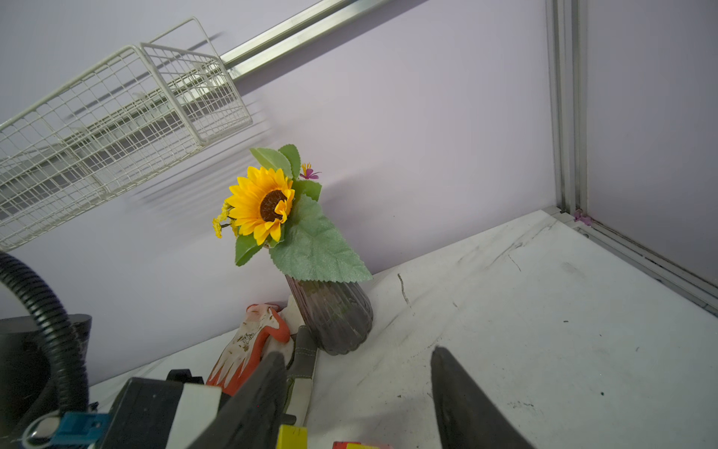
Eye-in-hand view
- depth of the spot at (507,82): 38.8 centimeters.
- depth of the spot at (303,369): 36.4 centimeters.
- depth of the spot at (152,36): 32.8 centimeters.
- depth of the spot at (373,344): 36.8 centimeters.
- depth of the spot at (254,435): 7.0 centimeters.
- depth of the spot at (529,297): 33.1 centimeters.
